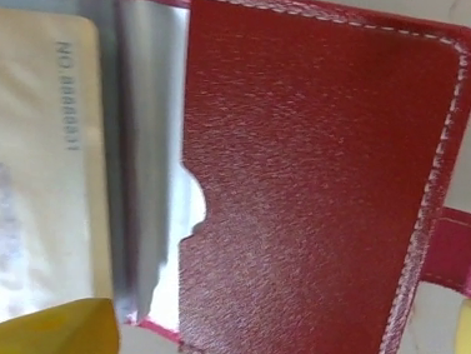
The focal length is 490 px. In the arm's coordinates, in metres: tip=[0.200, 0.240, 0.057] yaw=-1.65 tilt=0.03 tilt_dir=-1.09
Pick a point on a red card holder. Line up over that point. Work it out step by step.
Red card holder: at (326, 111)
Spot straight below the gripper: (285, 240)
Error right in the picture ≈ 0.009 m
Error up in the picture ≈ 0.034 m
Picture right, in the arm's axes = (cos(yaw), sin(yaw)) = (cos(-1.65), sin(-1.65)) = (-0.079, -0.997)
Picture up, in the arm's axes = (-sin(yaw), cos(yaw)) = (0.997, -0.079)
Move = error right · picture right + error up · picture up = 0.009 · (-0.079, -0.997) + 0.034 · (0.997, -0.079) = (0.033, -0.012) m
Goal = tip + move = (0.200, 0.240) + (0.033, -0.012) = (0.233, 0.228) m
Distance to move = √(0.033² + (-0.012)²) = 0.035 m
Lined up to begin with (within 0.02 m)? 0.035 ≥ 0.02, so no
